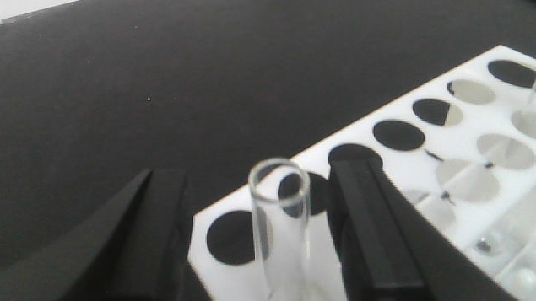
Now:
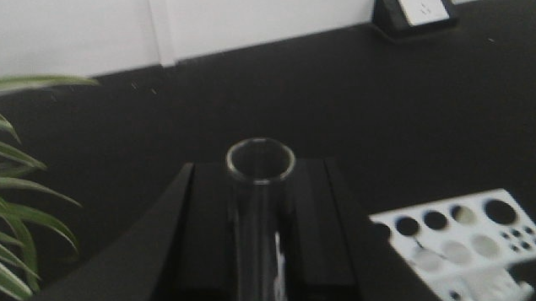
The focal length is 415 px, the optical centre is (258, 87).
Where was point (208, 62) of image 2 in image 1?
[49, 16]
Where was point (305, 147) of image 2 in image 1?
[201, 90]
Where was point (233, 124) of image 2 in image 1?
[86, 81]
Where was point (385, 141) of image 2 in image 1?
[312, 64]
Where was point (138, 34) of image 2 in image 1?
out of view
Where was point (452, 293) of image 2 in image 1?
[480, 242]
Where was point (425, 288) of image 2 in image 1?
on the gripper
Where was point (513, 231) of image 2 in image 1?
out of view
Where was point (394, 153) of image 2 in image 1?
[328, 75]
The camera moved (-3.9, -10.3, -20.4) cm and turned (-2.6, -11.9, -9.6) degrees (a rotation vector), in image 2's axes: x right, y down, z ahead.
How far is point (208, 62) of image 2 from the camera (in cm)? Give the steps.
In image 1: (49, 16)
Lens distortion: small
With the camera's turn undone = (49, 16) rotated by (2.6, 11.9, 9.6) degrees = (161, -22)
Shift in y = -22 - 62 = -84 px
Pixels from centre = -22 - 87 = -109 px
Depth = (focal length * move down - pixels from centre * move ahead) / shift = (415 * (-10.3) - (-109) * (-20.4)) / (-84) = (-4274.5 - 2223.6) / (-84) = -6498.1 / (-84) = 77.4 cm
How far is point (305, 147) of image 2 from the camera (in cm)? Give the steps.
In image 1: (201, 90)
Lens distortion: small
With the camera's turn undone = (201, 90) rotated by (2.6, 11.9, 9.6) degrees = (289, 69)
Shift in y = 69 - 147 = -78 px
Pixels from centre = 69 - 87 = -18 px
Depth = (focal length * move down - pixels from centre * move ahead) / shift = (415 * (-10.3) - (-18) * (-20.4)) / (-78) = (-4274.5 - 367.2) / (-78) = -4641.7 / (-78) = 59.5 cm
